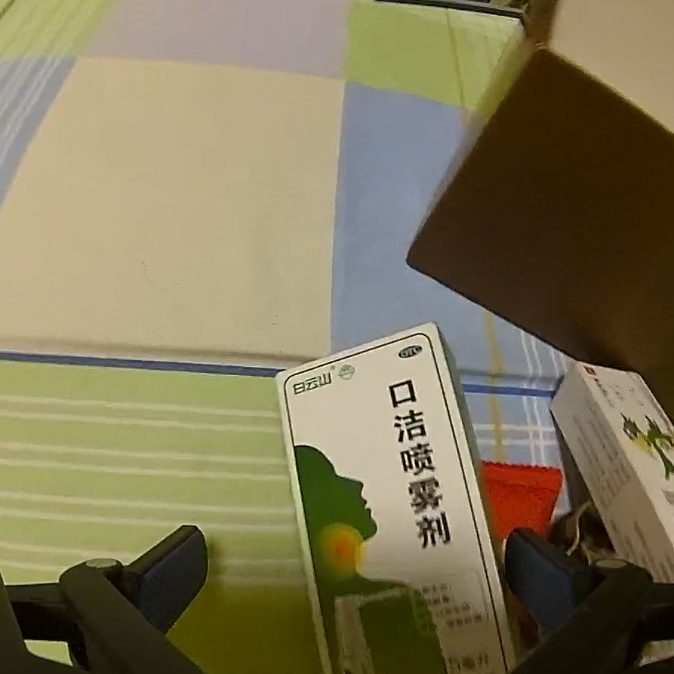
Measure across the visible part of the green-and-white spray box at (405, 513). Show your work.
Actual size ≈ 5.5 cm
Edges: (301, 533), (485, 499)
Size in the image = √((485 - 301)² + (533 - 499)²) = 187 px
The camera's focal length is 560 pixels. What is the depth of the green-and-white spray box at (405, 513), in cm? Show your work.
Depth = focal length × actual size / size in the image = 560 × 5.5 / 187 = 16.5 cm
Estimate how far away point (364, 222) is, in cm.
23.9
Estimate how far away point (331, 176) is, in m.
0.243
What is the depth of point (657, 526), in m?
0.161
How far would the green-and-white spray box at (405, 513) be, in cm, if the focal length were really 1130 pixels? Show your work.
Depth = focal length × actual size / size in the image = 1130 × 5.5 / 187 = 33.2 cm
